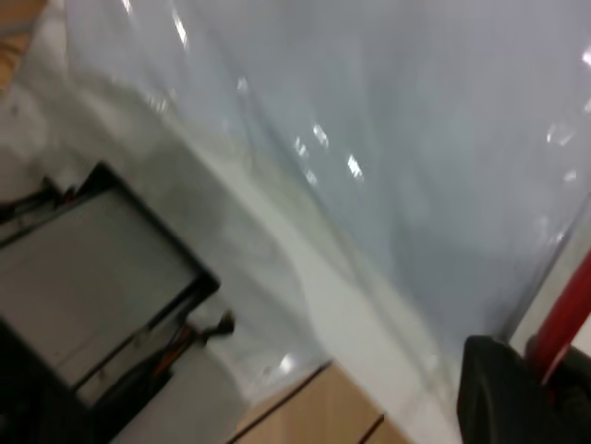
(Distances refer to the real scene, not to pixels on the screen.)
How long would a straight line from the spot at pixel [403, 236] to the spot at pixel [251, 52] be? No need to be exact.
90 millimeters
Out of the spot at pixel [495, 267] and the spot at pixel [33, 164], which one is the farther away?
The spot at pixel [33, 164]
Need the farther of the spot at pixel [572, 28] and the spot at pixel [148, 201] from the camera.
The spot at pixel [148, 201]
